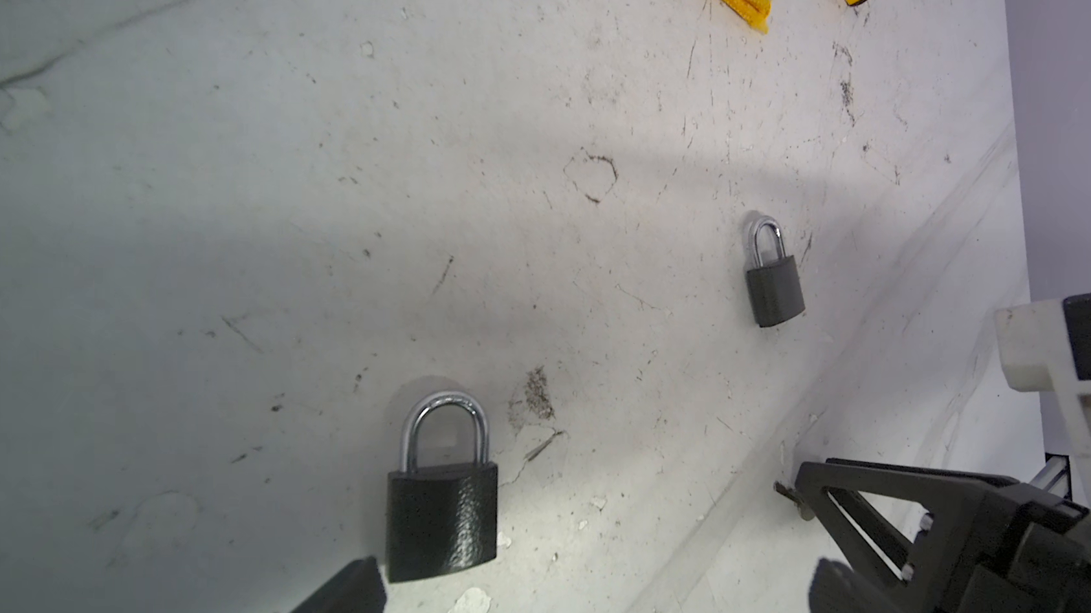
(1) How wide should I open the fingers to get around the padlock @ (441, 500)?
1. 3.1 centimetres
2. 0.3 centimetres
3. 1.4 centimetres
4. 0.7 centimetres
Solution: 1
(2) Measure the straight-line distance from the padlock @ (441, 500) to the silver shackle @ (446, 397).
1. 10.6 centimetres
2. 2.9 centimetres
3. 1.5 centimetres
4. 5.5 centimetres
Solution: 2
